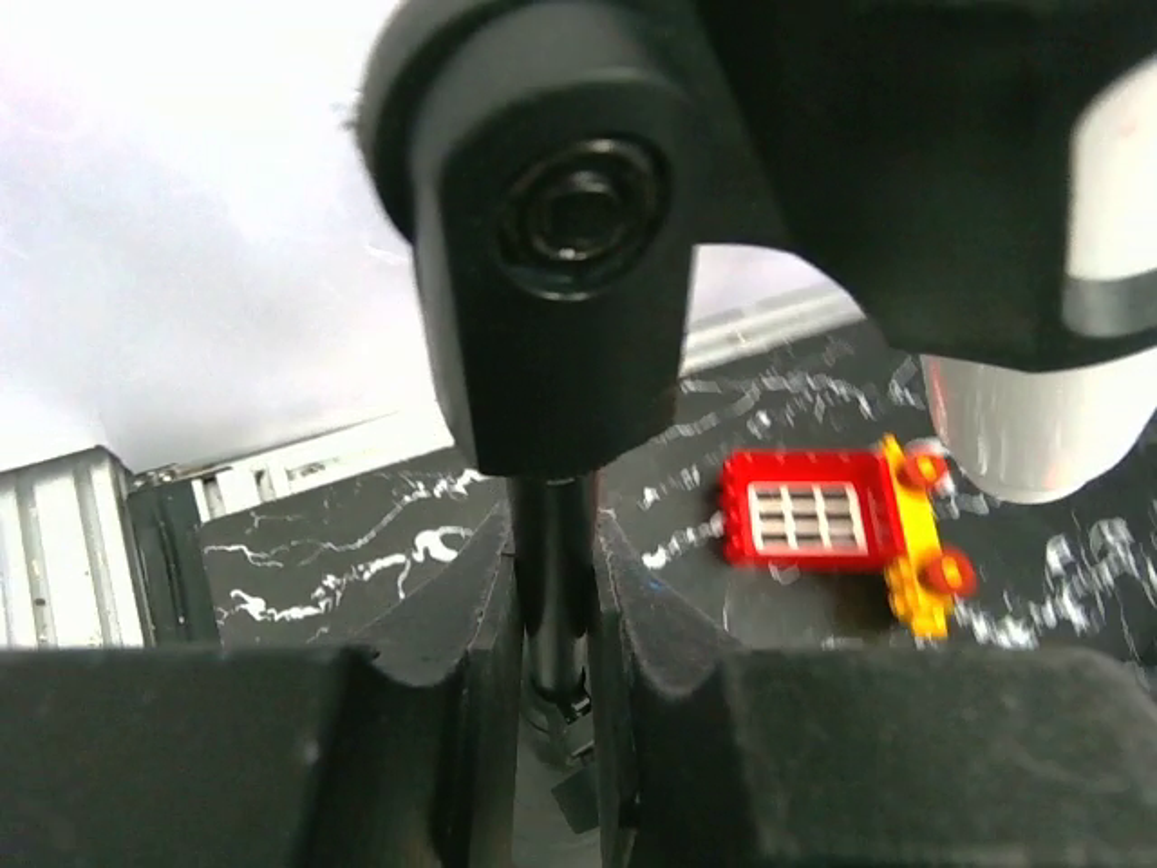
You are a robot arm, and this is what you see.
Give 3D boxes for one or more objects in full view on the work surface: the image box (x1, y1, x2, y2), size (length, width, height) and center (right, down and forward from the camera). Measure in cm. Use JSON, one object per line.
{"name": "red yellow toy", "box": [721, 436, 976, 638], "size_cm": [12.0, 11.3, 6.3], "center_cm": [15.1, 6.1, 42.3]}

